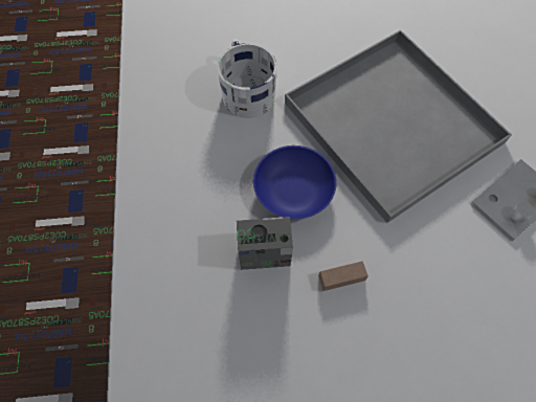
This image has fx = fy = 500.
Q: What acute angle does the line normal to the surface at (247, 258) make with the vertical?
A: 90 deg
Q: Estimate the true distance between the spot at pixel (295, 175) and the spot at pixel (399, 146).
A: 177 millimeters
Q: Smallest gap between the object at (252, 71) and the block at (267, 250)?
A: 215 millimeters
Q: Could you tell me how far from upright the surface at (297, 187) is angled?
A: 90 deg
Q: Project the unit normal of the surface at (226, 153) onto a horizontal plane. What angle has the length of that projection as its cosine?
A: 90 deg
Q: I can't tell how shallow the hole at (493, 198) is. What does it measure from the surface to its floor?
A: 5 millimeters
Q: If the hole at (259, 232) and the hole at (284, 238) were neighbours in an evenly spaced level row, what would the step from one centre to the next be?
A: 34 millimeters
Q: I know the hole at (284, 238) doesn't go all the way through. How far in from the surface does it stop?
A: 7 millimeters
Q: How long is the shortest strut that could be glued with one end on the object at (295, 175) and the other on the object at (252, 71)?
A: 83 millimeters
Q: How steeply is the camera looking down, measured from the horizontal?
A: 64 deg
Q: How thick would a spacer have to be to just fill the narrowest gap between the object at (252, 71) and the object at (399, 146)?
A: 16 millimeters
